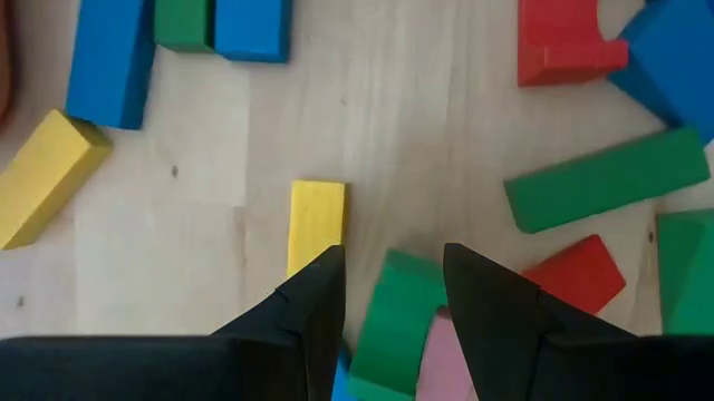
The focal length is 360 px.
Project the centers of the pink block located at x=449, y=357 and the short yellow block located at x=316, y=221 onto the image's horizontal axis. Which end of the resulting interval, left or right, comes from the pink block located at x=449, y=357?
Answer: Right.
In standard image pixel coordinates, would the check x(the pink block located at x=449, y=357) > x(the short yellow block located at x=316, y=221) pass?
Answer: Yes.
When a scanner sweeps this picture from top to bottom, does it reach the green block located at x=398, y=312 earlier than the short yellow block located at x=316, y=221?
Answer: No.
